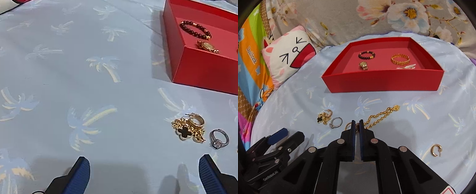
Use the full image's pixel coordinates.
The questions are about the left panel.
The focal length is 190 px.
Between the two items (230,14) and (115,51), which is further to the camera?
(230,14)

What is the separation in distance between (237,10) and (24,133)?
1.781 ft

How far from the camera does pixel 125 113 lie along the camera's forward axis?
17.3cm

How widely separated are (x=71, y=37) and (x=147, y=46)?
11.6cm

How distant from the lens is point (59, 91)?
0.609ft

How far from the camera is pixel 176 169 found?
13.5cm

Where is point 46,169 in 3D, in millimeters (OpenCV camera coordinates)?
(-55, 53, 127)

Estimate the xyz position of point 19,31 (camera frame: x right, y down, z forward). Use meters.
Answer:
(-0.175, -0.113, 0.282)

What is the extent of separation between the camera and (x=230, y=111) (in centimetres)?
18.7

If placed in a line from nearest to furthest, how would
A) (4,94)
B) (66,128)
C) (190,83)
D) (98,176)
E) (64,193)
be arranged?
1. (64,193)
2. (98,176)
3. (66,128)
4. (4,94)
5. (190,83)

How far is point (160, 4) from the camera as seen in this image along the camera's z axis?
406 mm

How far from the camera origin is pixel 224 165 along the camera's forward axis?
13.7 centimetres

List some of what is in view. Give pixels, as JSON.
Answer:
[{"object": "ring", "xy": [219, 139]}]

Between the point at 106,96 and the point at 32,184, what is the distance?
0.11m

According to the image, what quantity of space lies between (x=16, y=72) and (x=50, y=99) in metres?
0.07

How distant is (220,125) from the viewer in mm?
171

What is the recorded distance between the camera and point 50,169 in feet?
0.42
